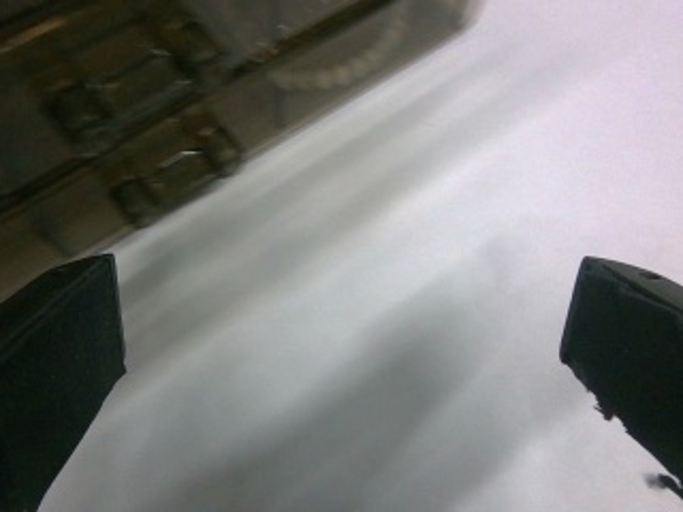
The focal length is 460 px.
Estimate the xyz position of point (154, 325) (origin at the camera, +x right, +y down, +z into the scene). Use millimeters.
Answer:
(-51, 19, 121)

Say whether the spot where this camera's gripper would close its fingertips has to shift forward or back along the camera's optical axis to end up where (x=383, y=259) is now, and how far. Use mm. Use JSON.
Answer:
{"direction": "forward", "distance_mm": 21}

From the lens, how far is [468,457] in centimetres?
11.9

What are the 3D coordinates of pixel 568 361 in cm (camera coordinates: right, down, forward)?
(4.4, 2.0, 9.3)

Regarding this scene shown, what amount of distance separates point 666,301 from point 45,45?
106mm

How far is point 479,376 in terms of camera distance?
12.6 centimetres

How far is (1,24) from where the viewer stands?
0.211 ft

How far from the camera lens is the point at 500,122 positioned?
0.15 meters

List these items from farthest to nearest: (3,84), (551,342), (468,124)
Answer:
(468,124)
(551,342)
(3,84)

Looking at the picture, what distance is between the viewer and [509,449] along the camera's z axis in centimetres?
12.1

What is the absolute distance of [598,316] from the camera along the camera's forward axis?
86 millimetres

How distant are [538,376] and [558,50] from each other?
4.47 inches

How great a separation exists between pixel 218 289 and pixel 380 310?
0.04m

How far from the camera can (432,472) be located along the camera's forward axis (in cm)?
11.7

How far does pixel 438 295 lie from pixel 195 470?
7.9 centimetres

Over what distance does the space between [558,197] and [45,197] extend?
5.54 inches

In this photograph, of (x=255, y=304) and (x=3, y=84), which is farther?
(x=255, y=304)

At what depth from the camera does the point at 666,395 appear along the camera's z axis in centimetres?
7.4

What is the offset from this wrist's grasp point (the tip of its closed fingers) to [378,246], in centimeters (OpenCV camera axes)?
(1.2, -1.0, 2.2)

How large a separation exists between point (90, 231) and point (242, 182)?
1.77 inches

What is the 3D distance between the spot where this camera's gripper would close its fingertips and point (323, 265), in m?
0.02

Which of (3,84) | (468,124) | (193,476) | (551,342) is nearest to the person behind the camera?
(3,84)

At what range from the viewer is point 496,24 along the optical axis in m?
0.17

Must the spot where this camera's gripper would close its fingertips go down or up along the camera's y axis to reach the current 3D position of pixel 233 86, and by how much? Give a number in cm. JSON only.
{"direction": "up", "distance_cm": 4.9}

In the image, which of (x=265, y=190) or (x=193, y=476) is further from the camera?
(x=265, y=190)

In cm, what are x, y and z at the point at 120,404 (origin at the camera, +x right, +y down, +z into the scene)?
(-5.7, 3.8, 11.4)
